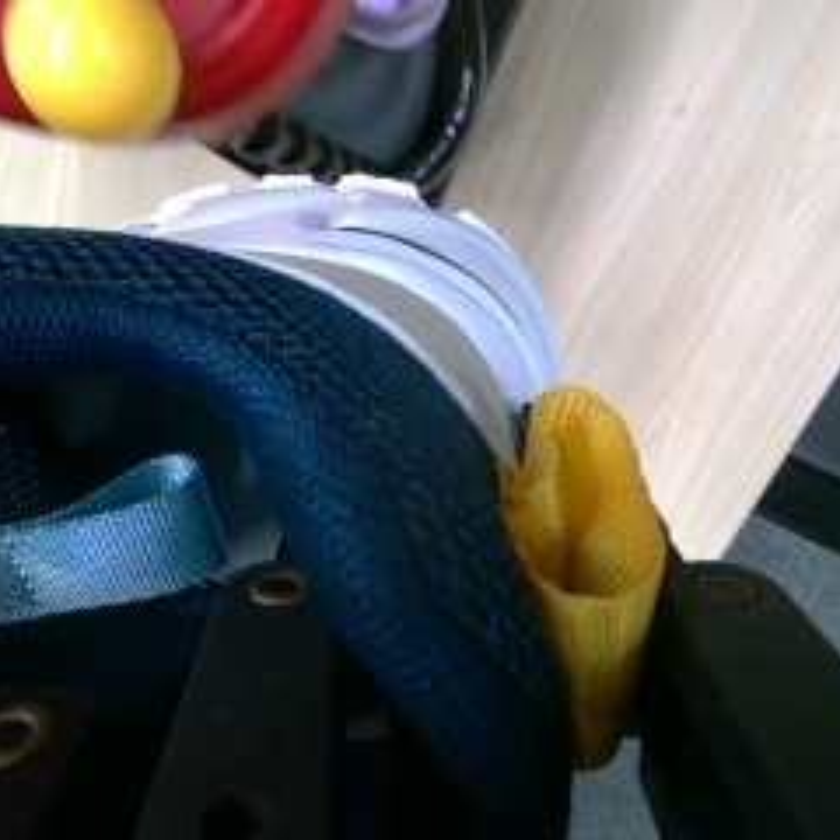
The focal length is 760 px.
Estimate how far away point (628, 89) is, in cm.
43.0
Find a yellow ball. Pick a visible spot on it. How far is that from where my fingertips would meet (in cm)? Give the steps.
Where the fingertips would meet: at (454, 470), depth ~ 11.4 cm
Yellow ball: at (89, 64), depth ~ 13.5 cm
Ahead = object depth - fingertip depth = 13.5 - 11.4 = 2.1 cm
Right of the fingertips ~ -6.3 cm
Down from the fingertips ~ -7.1 cm
Distance = sqrt(ahead**2 + right**2 + down**2) = sqrt(2.1**2 + (-6.3)**2 + (-7.1)**2) = 9.7 cm
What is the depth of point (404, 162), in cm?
37.6
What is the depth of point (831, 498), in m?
0.591
